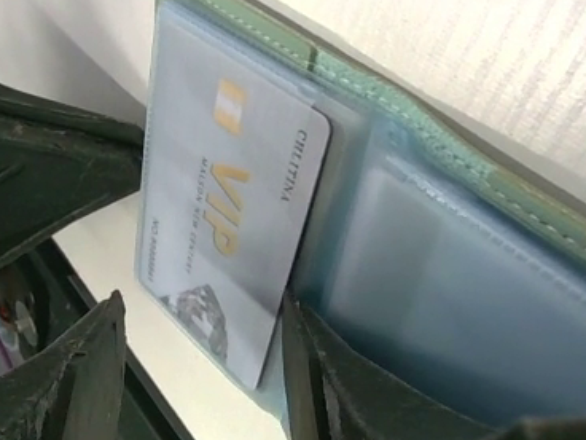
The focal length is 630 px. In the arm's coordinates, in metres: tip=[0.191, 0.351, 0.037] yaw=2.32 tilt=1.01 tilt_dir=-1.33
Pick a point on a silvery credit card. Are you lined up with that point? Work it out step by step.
Silvery credit card: pixel (236, 133)
Spot straight below the gripper: (254, 294)
Gap right in the image ≈ -0.006 m
Gap up in the image ≈ 0.041 m
Image right, in the arm's axes = (cos(yaw), sin(yaw)) = (cos(2.32), sin(2.32)) = (-0.681, 0.732)
Image up, in the arm's axes = (-sin(yaw), cos(yaw)) = (-0.732, -0.681)
Move = gap right · image right + gap up · image up = -0.006 · (-0.681, 0.732) + 0.041 · (-0.732, -0.681) = (-0.026, -0.032) m
New position = tip + move = (0.191, 0.351) + (-0.026, -0.032) = (0.165, 0.319) m
Length of the move = √((-0.026)² + (-0.032)²) = 0.041 m
Lined up (within 0.02 m)? 0.041 ≥ 0.02, so no
